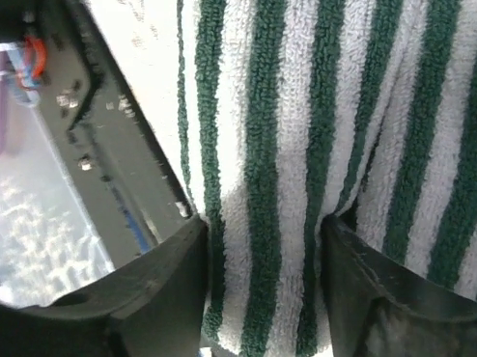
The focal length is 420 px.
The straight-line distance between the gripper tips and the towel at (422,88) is 6.8 cm.
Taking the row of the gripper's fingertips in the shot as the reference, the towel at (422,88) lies above it.
